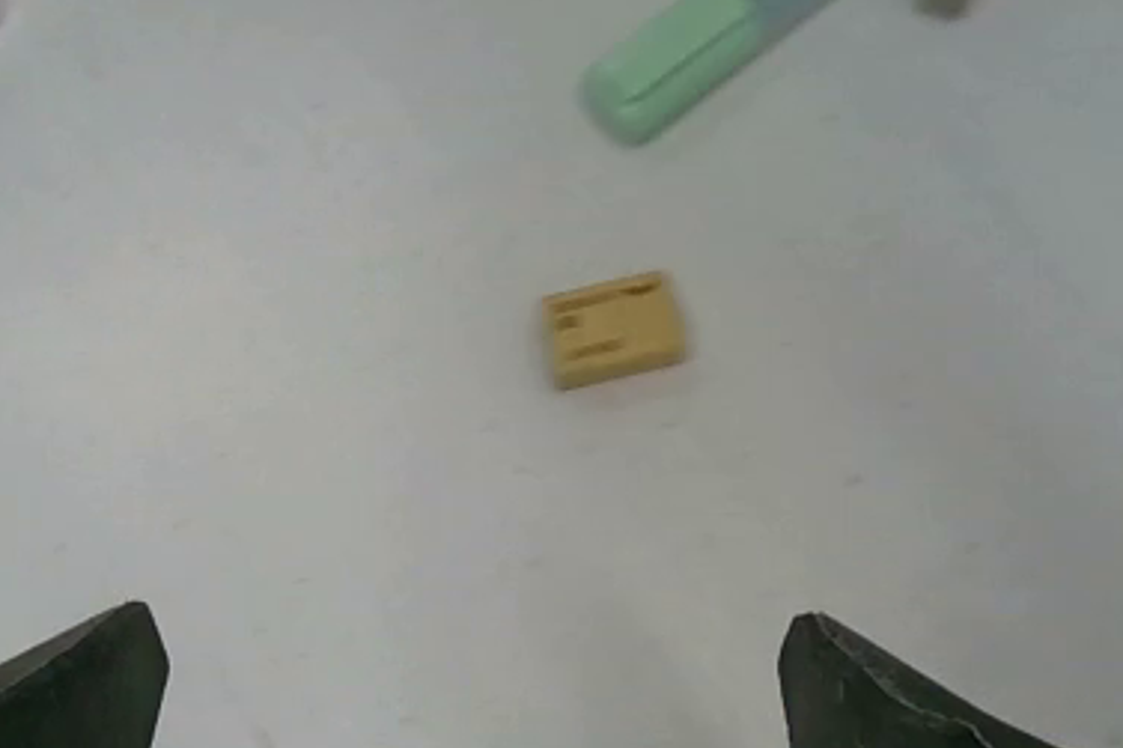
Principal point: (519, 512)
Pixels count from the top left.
Operator: Tell me the coordinates of the small yellow eraser in the camera's frame of reference, where the axes are x right, y down, z forward, in centimeters.
Robot: [2.3, -4.4, 28.7]
